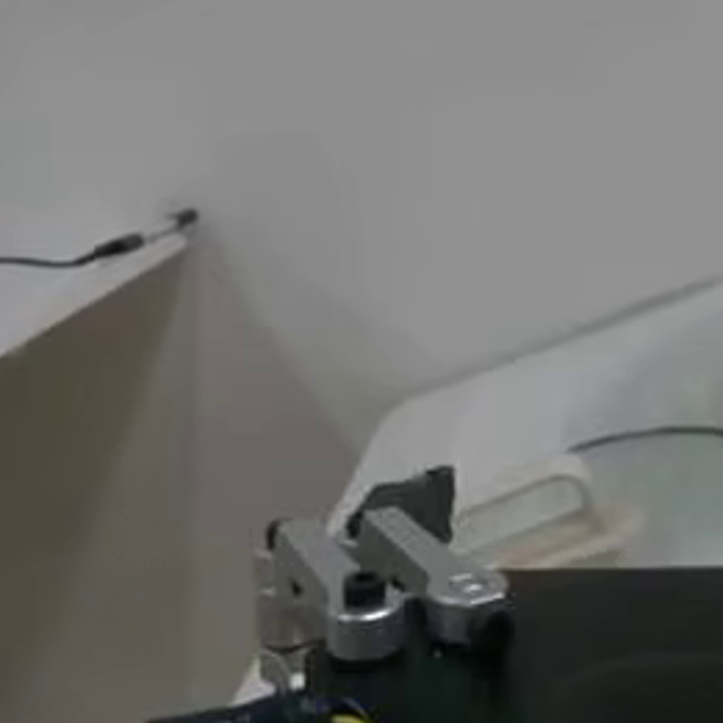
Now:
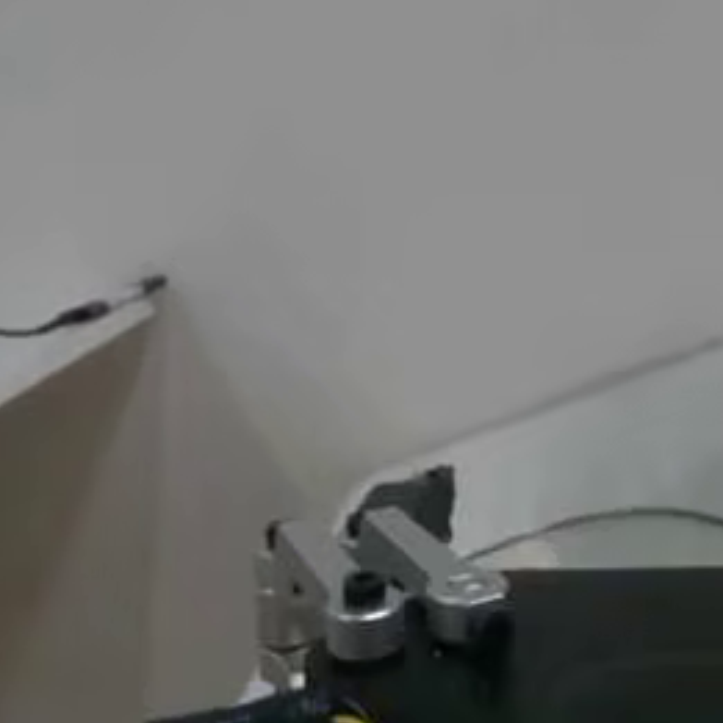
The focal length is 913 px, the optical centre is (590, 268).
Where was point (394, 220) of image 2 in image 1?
[421, 150]
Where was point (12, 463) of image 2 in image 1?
[56, 393]
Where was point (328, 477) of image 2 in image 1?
[361, 406]
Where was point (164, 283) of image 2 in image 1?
[196, 217]
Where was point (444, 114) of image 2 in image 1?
[468, 43]
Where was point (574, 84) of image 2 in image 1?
[599, 10]
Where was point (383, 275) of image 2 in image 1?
[411, 205]
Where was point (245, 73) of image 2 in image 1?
[269, 4]
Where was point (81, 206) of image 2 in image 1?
[113, 140]
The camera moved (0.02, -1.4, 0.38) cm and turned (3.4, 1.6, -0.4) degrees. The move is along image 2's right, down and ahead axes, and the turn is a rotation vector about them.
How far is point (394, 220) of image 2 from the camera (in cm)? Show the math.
Match in image 1: (421, 150)
Lens distortion: small
Corrected for the turn = (421, 150) rotated by (-3.4, -1.6, 0.4) degrees = (396, 203)
Parallax in y = 203 − 220 = -17 px
Pixels from centre = 203 − 268 = -65 px
Depth = (focal length × move down − pixels from centre × move ahead) / parallax = (913 × (-1.4) − (-65) × 0.38) / (-17) = (-1278.2 − (-24.7)) / (-17) = -1253.5 / (-17) = 73.7 cm
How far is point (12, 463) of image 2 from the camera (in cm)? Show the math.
Match in image 1: (56, 393)
Lens distortion: too large to triangulate
Estimated depth ≈ 80.8 cm
